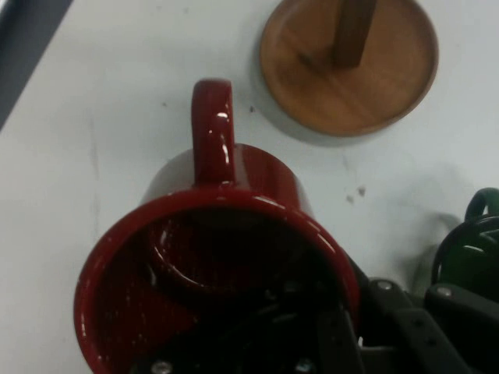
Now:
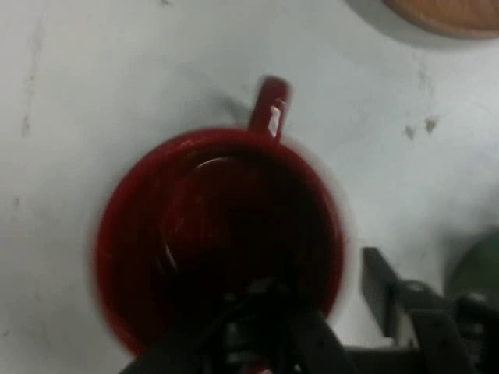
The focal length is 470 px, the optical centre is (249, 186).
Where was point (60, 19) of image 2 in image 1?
[111, 192]
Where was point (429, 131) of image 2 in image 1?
[362, 195]
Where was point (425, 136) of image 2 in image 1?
[360, 199]
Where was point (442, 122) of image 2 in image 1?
[368, 188]
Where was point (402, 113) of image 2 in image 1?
[341, 189]
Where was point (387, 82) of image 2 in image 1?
[325, 173]
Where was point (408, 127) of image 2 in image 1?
[348, 196]
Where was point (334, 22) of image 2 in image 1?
[281, 147]
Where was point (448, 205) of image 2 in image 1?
[393, 239]
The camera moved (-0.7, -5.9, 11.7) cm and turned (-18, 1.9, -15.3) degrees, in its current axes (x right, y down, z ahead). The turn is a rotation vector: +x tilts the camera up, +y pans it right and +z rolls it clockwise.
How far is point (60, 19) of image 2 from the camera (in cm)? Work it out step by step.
Same point in image 1: (111, 192)
Lens distortion: small
With the camera's turn undone = (111, 192) rotated by (18, -1.9, 15.3) degrees = (109, -2)
Disparity in x = 109 − 60 = 49 px
Pixels from centre = 109 − 249 = -140 px
Depth = (focal length × move right − pixels from centre × move ahead) ÷ disparity = (470 × (-0.7) − (-140) × 11.7) ÷ 49 = (-329 − (-1638)) ÷ 49 = 1309 ÷ 49 = 26.7 cm
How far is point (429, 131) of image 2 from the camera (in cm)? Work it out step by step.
Same point in image 1: (362, 195)
Lens distortion: small
With the camera's turn undone = (362, 195) rotated by (18, -1.9, 15.3) degrees = (363, 75)
Disparity in x = 363 − 429 = -66 px
Pixels from centre = 363 − 249 = 114 px
Depth = (focal length × move right − pixels from centre × move ahead) ÷ disparity = (470 × (-0.7) − 114 × 11.7) ÷ (-66) = (-329 − 1333.8) ÷ (-66) = -1662.8 ÷ (-66) = 25.2 cm
